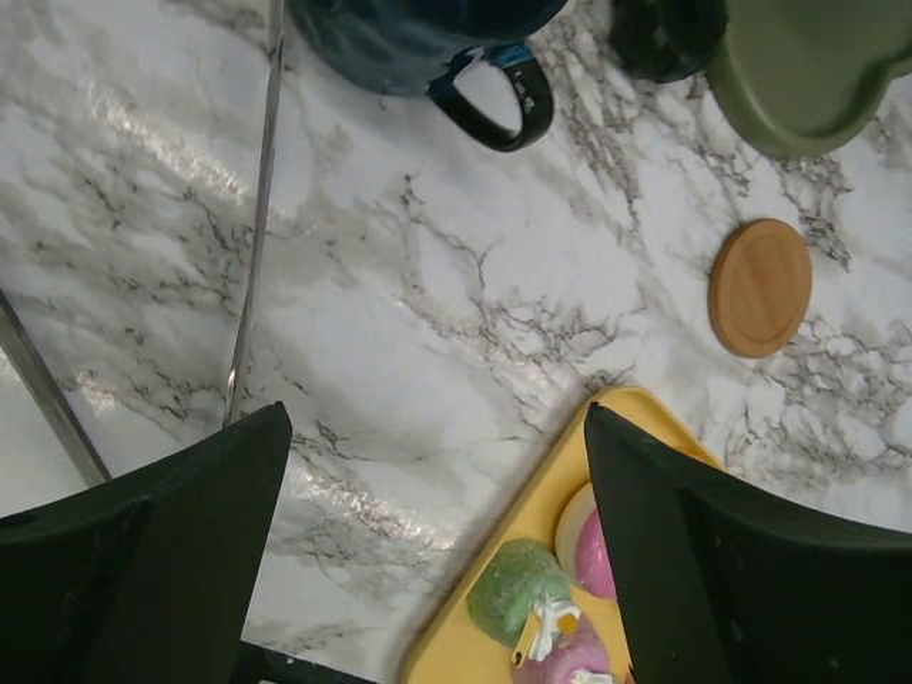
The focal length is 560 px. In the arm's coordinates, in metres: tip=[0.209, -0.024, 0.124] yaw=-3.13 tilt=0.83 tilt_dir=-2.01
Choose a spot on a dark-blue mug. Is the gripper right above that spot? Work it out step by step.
Dark-blue mug: pixel (391, 46)
Spot straight below the gripper: (335, 357)
Offset right in the picture ≈ 0.009 m
Offset up in the picture ≈ 0.115 m
Picture right, in the arm's axes = (cos(yaw), sin(yaw)) = (cos(-3.13), sin(-3.13)) = (-1.000, -0.012)
Picture up, in the arm's axes = (-sin(yaw), cos(yaw)) = (0.012, -1.000)
Move = offset right × picture right + offset up × picture up = 0.009 × (-1.000, -0.012) + 0.115 × (0.012, -1.000) = (-0.008, -0.115) m
New position = tip + move = (0.209, -0.024) + (-0.008, -0.115) = (0.201, -0.139) m
Length of the move = √((-0.008)² + (-0.115)²) = 0.115 m
Lined up (within 0.02 m)? 0.115 ≥ 0.02, so no
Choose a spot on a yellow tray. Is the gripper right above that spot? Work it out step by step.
Yellow tray: pixel (453, 654)
Spot straight below the gripper: (335, 357)
Offset right in the picture ≈ 0.058 m
Offset up in the picture ≈ -0.169 m
Picture right, in the arm's axes = (cos(yaw), sin(yaw)) = (cos(-3.13), sin(-3.13)) = (-1.000, -0.012)
Picture up, in the arm's axes = (-sin(yaw), cos(yaw)) = (0.012, -1.000)
Move = offset right × picture right + offset up × picture up = 0.058 × (-1.000, -0.012) + (-0.169) × (0.012, -1.000) = (-0.060, 0.168) m
New position = tip + move = (0.209, -0.024) + (-0.060, 0.168) = (0.149, 0.144) m
Length of the move = √((-0.060)² + 0.168²) = 0.178 m
Lined up (within 0.02 m)? 0.178 ≥ 0.02, so no
